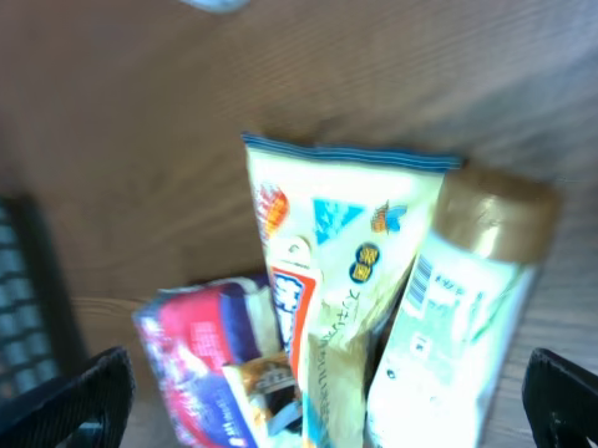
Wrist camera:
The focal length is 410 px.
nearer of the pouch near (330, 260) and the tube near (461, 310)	tube
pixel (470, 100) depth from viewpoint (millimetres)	192
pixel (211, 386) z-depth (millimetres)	280
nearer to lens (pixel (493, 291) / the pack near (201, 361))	pixel (493, 291)
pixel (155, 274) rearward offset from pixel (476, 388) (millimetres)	236
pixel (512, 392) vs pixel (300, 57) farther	pixel (300, 57)
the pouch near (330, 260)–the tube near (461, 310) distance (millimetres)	64
